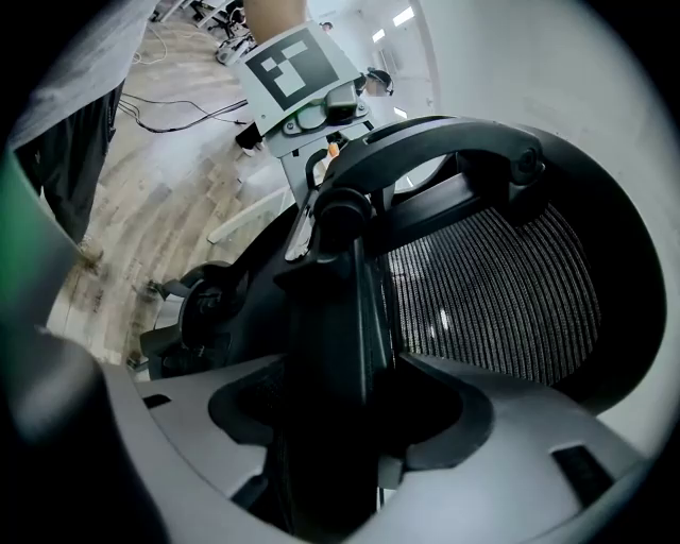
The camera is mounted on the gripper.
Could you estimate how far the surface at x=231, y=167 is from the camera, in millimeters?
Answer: 1400 mm
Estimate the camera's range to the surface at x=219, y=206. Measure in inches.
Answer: 48.3 in
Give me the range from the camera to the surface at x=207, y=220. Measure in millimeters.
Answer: 1099 mm
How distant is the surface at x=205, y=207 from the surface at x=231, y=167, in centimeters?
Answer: 69.4 cm
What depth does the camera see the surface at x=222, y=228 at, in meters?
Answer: 1.011 m
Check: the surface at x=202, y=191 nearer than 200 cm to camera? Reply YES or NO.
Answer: YES
